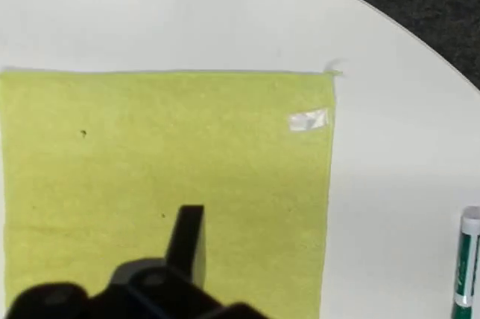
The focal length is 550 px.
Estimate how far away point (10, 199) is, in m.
0.53
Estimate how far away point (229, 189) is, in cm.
53.7
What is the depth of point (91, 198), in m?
0.54
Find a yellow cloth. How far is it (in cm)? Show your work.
Pixel: (172, 162)
Endpoints: (5, 208), (325, 209)
Size in the image = √((325 - 5)² + (209 - 208)²) = 320 px
Actual size ≈ 31.5 cm
Distance = focal length × actual size / size in the image = 550 × 31.5 / 320 = 54.1 cm
